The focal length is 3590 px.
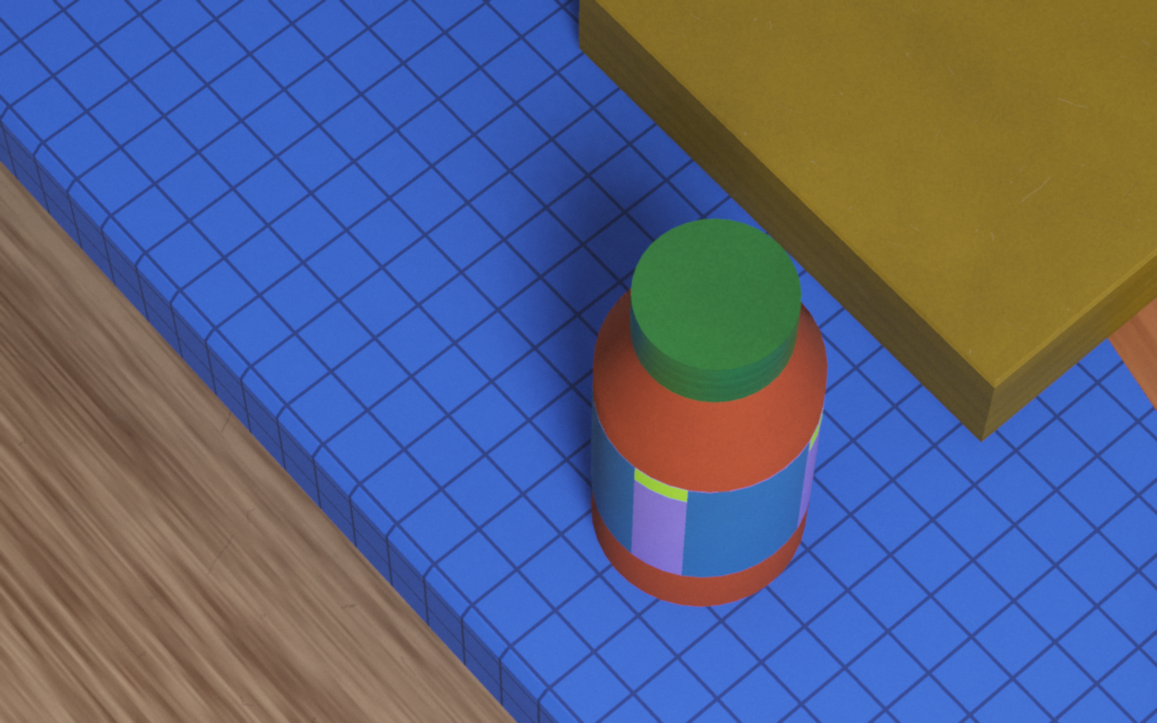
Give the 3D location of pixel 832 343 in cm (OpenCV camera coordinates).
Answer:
(5.1, -0.4, 72.9)

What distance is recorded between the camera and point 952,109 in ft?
2.368

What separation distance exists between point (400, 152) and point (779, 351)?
0.147m

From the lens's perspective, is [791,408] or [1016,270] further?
[1016,270]

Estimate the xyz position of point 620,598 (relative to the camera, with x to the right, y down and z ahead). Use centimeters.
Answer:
(0.8, 4.7, 70.4)

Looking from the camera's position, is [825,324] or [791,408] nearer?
[791,408]

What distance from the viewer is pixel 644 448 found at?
0.647 metres

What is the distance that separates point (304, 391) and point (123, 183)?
6.2 centimetres

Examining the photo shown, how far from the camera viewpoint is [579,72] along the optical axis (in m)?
0.757

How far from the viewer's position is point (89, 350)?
1.621 metres

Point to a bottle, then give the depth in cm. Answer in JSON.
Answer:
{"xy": [706, 416], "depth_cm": 63.8}

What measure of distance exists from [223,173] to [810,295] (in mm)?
124

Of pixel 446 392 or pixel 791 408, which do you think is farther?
pixel 446 392

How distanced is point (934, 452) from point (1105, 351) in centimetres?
4.2

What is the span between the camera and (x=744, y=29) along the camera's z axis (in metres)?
0.730

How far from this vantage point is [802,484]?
67.5 cm

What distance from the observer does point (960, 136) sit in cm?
71.9

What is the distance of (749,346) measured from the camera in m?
0.625
